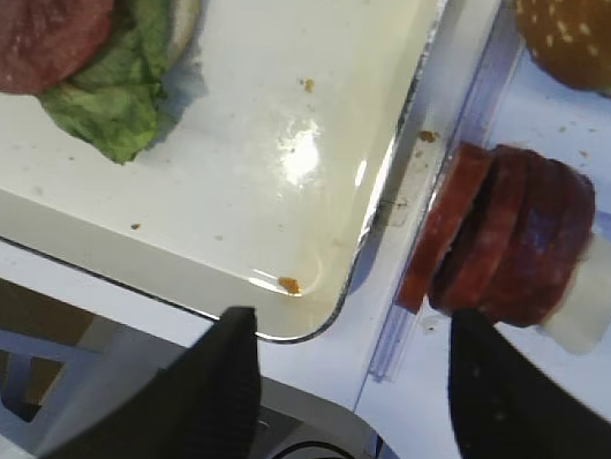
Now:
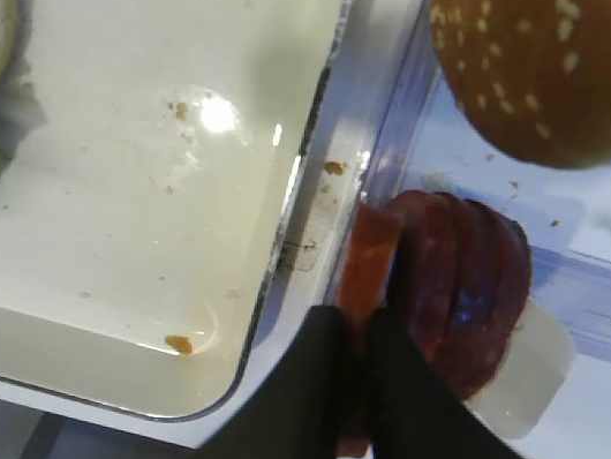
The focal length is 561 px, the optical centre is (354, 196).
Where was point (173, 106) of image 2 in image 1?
[303, 82]
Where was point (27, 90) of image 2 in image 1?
[196, 68]
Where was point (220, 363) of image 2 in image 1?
[323, 302]
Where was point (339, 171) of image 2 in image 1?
[431, 139]
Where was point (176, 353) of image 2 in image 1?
[287, 293]
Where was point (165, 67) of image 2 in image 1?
[300, 51]
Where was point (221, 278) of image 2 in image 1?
[328, 228]
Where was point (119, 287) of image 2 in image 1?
[246, 233]
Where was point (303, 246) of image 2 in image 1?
[397, 204]
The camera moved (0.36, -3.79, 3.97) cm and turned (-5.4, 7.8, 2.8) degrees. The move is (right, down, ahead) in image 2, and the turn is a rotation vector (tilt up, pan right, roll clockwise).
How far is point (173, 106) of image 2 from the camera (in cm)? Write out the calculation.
In image 1: (303, 82)
Lens distortion: small
Without the rotation = (303, 82) rotated by (5.4, -7.8, -2.8) degrees = (215, 27)
Parallax in y = 27 - 106 = -79 px
Pixels from centre = 27 - 196 = -169 px
Depth = (focal length * move down - pixels from centre * move ahead) / parallax = (561 * (-3.79) - (-169) * 3.97) / (-79) = (-2126.19 - (-670.93)) / (-79) = -1455.26 / (-79) = 18.4 cm
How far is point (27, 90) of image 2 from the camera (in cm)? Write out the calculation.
In image 1: (196, 68)
Lens distortion: small
Without the rotation = (196, 68) rotated by (5.4, -7.8, -2.8) degrees = (96, 13)
Parallax in y = 13 - 90 = -77 px
Pixels from centre = 13 - 196 = -183 px
Depth = (focal length * move down - pixels from centre * move ahead) / parallax = (561 * (-3.79) - (-183) * 3.97) / (-77) = (-2126.19 - (-726.51)) / (-77) = -1399.68 / (-77) = 18.2 cm
